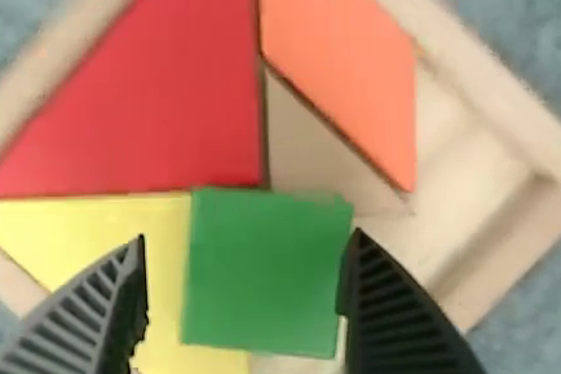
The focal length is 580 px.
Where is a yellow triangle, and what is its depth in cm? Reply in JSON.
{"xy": [80, 233], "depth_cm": 14.2}
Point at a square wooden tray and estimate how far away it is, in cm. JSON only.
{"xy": [521, 220], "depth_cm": 13.9}
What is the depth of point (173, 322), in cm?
14.3
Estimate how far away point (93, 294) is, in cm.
10.4
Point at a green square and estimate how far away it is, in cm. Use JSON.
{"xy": [261, 272], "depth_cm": 13.0}
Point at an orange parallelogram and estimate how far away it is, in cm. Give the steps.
Pixel: (340, 52)
Edge pixels: (293, 86), (375, 0)
Apparent size = √((375 − 293)² + (86 − 0)²) = 119 px
True size ≈ 2.7 cm
Depth = focal length × true size / apparent size = 580 × 2.7 / 119 = 13.2 cm
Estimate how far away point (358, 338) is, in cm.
9.4
